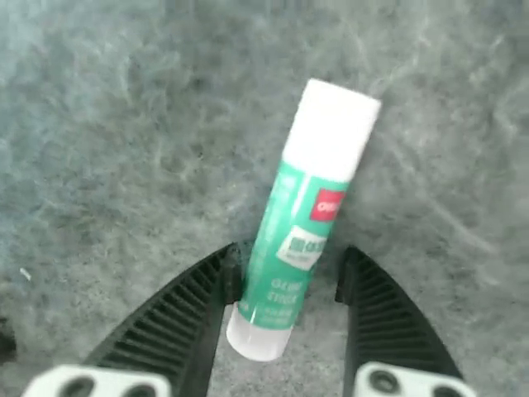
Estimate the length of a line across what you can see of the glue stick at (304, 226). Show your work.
True size ≈ 2.3 cm
Edges: (264, 212), (328, 234)
Apparent size = √((328 - 264)² + (234 - 212)²) = 68 px
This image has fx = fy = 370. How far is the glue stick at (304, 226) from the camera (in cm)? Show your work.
Distance from the camera = focal length × true size / apparent size = 370 × 2.3 / 68 = 12.5 cm
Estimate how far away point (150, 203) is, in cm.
13.8
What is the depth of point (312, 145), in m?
0.112
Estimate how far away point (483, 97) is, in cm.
11.7
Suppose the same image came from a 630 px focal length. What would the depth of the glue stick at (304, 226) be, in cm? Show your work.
Distance from the camera = focal length × true size / apparent size = 630 × 2.3 / 68 = 21.3 cm
